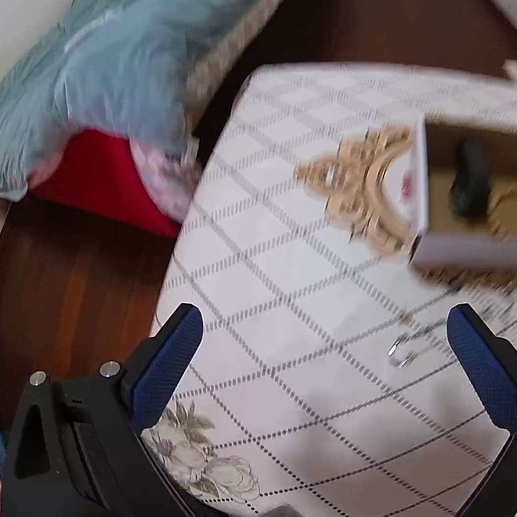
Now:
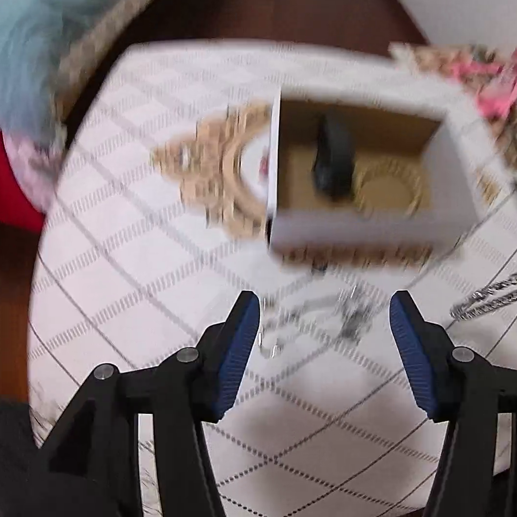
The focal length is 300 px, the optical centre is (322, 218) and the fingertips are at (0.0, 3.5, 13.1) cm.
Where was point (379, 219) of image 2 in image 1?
[510, 243]
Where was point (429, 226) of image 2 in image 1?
out of view
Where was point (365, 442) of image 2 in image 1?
[467, 457]
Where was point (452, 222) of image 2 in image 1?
out of view
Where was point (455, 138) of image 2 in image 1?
out of view
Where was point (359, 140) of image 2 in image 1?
[494, 165]
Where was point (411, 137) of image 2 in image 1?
out of view
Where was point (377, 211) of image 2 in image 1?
[509, 235]
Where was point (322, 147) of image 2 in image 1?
[461, 171]
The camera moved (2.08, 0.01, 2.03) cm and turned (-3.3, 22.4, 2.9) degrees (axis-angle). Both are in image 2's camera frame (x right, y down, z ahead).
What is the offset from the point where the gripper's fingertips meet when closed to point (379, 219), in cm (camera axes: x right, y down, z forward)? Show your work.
Match in image 1: (510, 243)
Lens distortion: too large to triangulate
Estimated depth ≈ 21.5 cm
Right of the camera = (x - centre x) * depth / focal length = (379 - 322) * 21.5 / 300 = 4.1 cm
Down from the camera = (y - centre y) * depth / focal length = (219 - 218) * 21.5 / 300 = 0.1 cm
Offset = (right, down, depth) - fingertips = (4.1, 0.1, 21.5) - (0.0, 3.5, 13.1) = (4.1, -3.4, 8.4) cm
Would the fingertips close on that exact spot? no
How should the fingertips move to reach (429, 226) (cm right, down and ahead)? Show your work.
Match in image 1: out of view, so can't triangulate
Estimated depth ≈ 23.8 cm
Right of the camera ≈ 8.9 cm
Down from the camera ≈ 0.6 cm
Offset = (right, down, depth) - fingertips = (8.9, 0.6, 23.8) - (0.0, 3.5, 13.1) = (8.9, -2.9, 10.7) cm
Would the fingertips close on that exact spot? no
